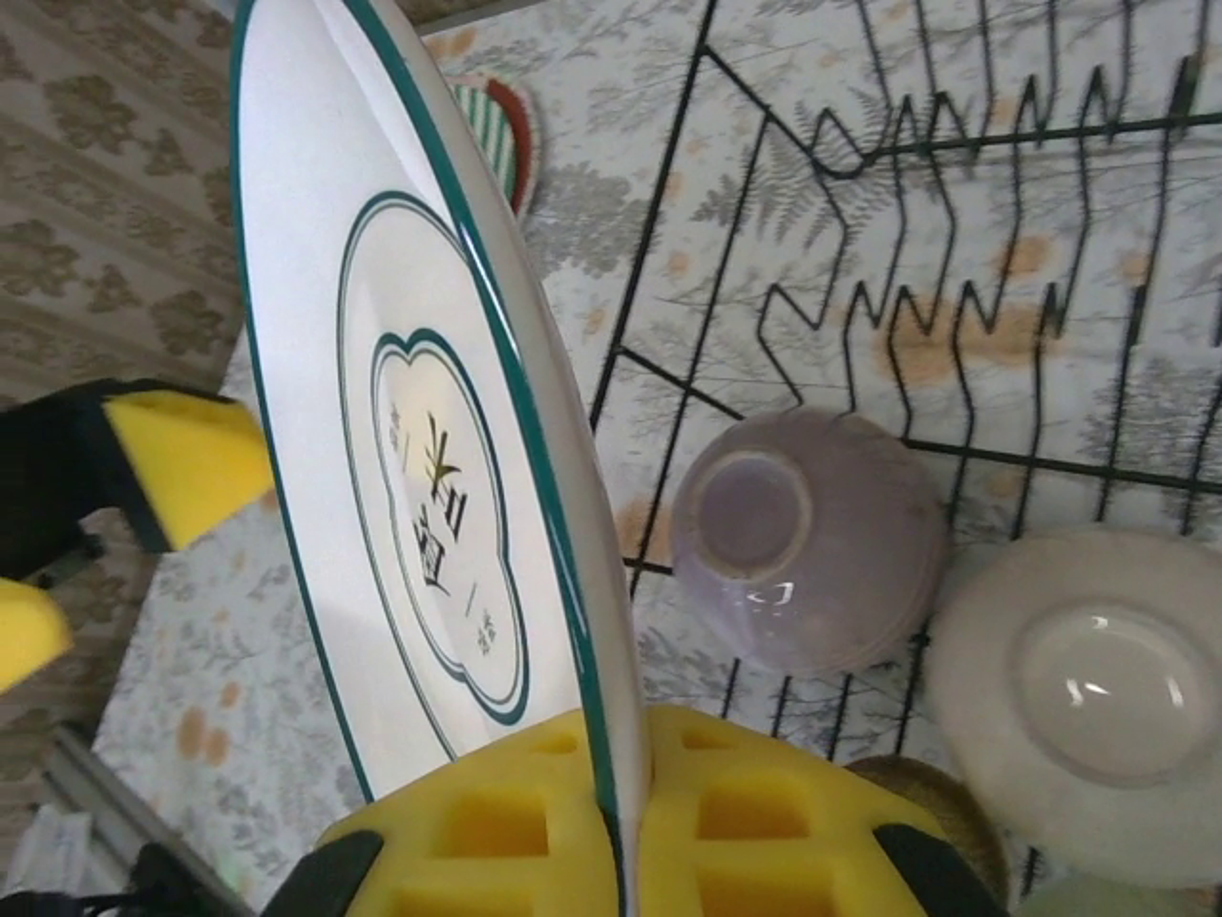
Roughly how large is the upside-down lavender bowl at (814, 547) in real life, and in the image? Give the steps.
Actual size ≈ 10.5 cm
Opposite edges: (673, 542), (948, 542)
Size in pixels = 948 − 673 = 275 px
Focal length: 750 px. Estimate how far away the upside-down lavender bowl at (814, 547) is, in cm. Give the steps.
Distance from the camera = focal length × actual size / size in pixels = 750 × 10.5 / 275 = 28.6 cm
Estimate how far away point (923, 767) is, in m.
0.270
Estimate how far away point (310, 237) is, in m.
0.168
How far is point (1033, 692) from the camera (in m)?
0.215
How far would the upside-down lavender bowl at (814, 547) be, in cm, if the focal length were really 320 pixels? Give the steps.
Distance from the camera = focal length × actual size / size in pixels = 320 × 10.5 / 275 = 12.2 cm
